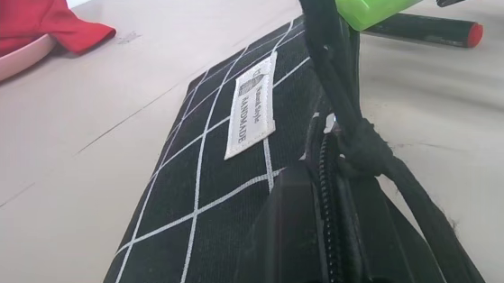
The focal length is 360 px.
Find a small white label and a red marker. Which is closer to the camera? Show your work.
Small white label: at (249, 104), depth ≈ 16.6 cm
Red marker: at (424, 31), depth ≈ 27.8 cm
Comparison: 16.6 < 27.8
Closer: small white label
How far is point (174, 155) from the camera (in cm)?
19.0
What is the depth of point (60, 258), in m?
0.161
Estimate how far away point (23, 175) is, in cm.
22.3
